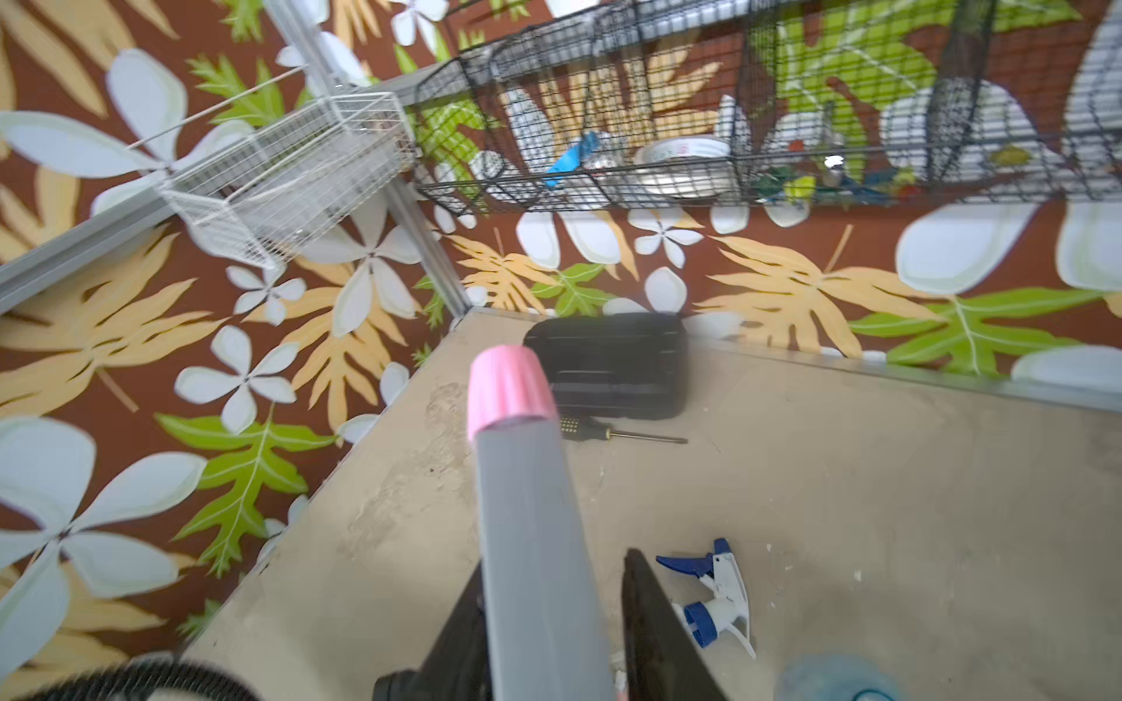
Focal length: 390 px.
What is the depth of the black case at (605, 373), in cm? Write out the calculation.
Real size ≈ 13.8 cm
Edges: (605, 316), (605, 416)
Apparent size = 416 - 316 = 100 px
Depth = focal length × real size / apparent size = 390 × 13.8 / 100 = 53.8 cm
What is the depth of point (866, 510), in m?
0.39
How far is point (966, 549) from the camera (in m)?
0.34
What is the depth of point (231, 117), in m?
0.52
